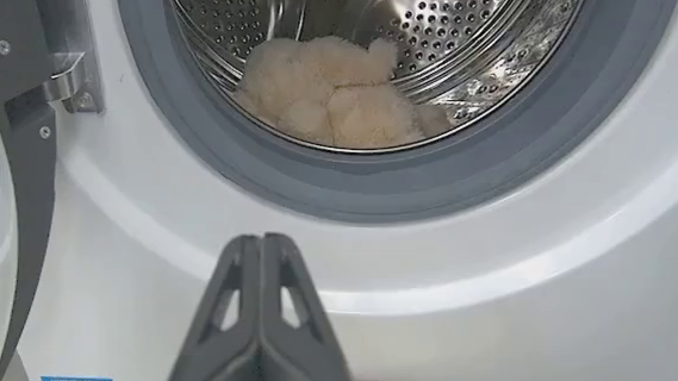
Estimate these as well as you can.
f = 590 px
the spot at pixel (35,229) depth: 33.8 centimeters
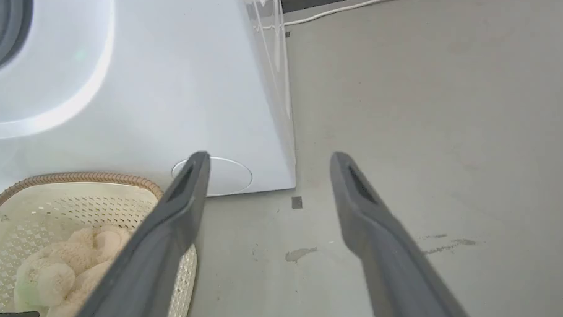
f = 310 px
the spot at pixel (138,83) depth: 27.5 centimeters
